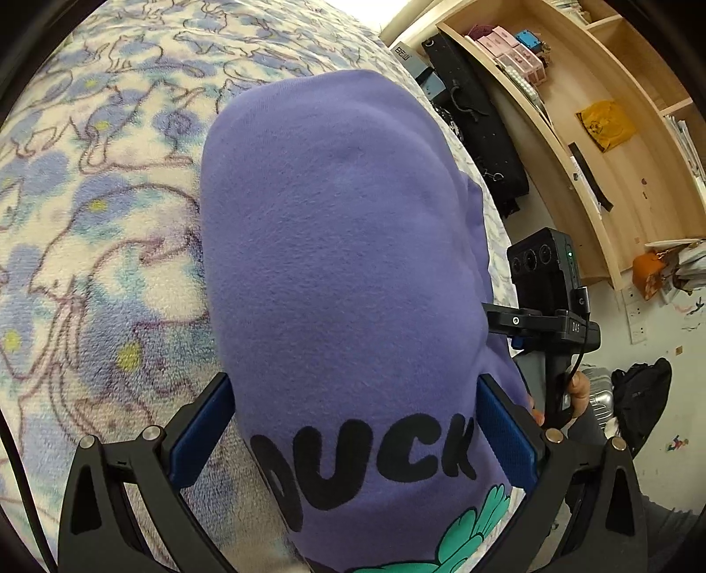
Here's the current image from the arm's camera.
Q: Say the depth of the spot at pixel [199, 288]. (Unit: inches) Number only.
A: 5.1
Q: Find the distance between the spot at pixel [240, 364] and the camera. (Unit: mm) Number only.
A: 92
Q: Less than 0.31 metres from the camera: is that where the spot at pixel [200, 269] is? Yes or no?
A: yes
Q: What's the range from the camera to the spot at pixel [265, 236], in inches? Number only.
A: 3.6
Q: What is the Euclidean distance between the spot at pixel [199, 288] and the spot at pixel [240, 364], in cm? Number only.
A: 6.4
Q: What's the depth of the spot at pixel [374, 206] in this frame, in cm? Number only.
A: 9.2
